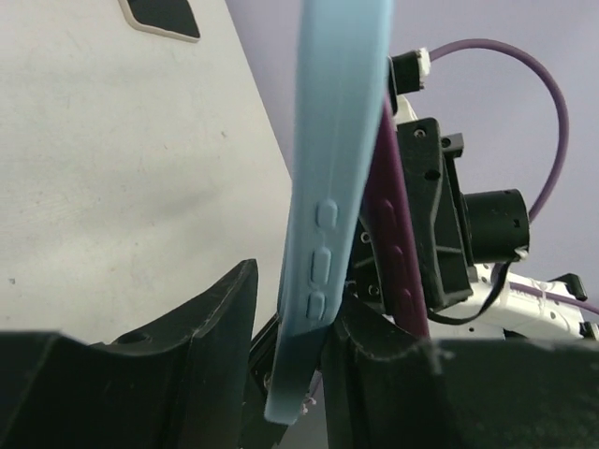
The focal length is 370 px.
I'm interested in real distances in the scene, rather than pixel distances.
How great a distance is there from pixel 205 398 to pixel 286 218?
68.7 centimetres

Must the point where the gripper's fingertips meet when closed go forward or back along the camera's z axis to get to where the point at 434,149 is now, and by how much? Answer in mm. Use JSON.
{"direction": "forward", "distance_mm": 49}

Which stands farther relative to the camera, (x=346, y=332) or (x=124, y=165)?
(x=124, y=165)

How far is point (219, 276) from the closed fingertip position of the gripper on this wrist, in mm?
409

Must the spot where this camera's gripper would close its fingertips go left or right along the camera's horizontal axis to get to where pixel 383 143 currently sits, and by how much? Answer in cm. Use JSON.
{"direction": "right", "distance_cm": 2.6}

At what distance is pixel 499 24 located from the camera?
0.63 metres

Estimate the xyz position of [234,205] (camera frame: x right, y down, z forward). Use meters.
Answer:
(-0.105, -0.039, 0.611)

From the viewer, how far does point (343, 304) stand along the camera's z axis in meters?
0.10

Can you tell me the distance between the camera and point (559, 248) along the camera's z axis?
72.4 centimetres

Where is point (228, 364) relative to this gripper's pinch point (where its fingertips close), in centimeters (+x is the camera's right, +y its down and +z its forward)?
(-1.2, 1.6, -6.0)

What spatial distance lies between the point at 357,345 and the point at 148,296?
405 mm

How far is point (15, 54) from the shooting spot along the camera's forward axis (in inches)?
14.12

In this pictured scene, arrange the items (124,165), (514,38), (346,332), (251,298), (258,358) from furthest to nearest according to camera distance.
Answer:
1. (514,38)
2. (258,358)
3. (124,165)
4. (251,298)
5. (346,332)

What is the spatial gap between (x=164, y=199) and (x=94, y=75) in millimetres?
166

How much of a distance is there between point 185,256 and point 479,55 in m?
0.61

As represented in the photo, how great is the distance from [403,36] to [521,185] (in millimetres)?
364

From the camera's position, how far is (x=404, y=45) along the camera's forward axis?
0.69m

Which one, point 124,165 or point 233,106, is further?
point 233,106

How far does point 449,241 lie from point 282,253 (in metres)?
0.52

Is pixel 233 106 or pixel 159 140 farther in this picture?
pixel 233 106

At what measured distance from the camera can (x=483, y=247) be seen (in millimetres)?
272

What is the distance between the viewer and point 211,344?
75mm

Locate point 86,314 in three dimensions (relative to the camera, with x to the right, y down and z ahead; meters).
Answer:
(-0.209, 0.085, 0.361)

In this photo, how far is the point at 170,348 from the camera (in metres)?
0.06

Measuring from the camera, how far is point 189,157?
1.780ft

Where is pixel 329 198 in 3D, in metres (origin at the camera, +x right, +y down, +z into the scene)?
(0.006, -0.006, 0.074)

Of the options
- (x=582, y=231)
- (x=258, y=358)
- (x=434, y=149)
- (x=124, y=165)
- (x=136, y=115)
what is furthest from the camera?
(x=582, y=231)
